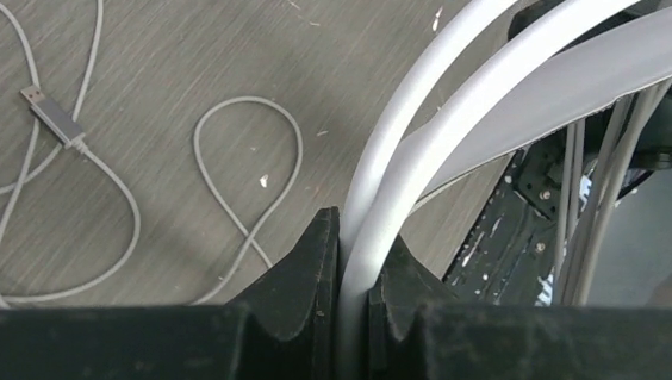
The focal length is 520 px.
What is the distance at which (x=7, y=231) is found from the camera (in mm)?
357

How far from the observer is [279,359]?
1.68 inches

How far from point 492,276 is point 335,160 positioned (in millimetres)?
203

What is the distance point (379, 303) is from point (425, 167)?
27mm

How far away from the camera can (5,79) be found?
1.165 feet

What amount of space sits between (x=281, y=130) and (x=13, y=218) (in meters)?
0.200

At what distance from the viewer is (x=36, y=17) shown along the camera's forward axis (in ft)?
1.188

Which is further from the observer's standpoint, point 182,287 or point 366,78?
point 366,78

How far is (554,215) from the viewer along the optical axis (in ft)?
1.758

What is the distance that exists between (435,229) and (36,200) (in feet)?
1.075

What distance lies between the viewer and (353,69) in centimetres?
45.7

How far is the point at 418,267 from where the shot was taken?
9.7 centimetres

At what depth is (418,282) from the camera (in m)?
0.089

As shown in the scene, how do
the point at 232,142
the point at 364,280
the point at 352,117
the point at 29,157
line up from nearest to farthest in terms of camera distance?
1. the point at 364,280
2. the point at 29,157
3. the point at 232,142
4. the point at 352,117

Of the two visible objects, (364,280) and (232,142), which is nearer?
(364,280)

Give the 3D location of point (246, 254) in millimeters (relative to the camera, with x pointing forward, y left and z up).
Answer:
(419, 71, -51)

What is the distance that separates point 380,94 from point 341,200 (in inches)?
4.11

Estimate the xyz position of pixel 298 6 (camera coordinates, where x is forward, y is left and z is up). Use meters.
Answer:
(0.437, 0.032, 0.159)

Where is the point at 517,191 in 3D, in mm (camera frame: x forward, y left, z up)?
(523, -188, -1)

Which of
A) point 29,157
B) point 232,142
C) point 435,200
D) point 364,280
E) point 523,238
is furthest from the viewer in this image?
point 523,238

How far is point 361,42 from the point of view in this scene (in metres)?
0.461

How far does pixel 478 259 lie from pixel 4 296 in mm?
391
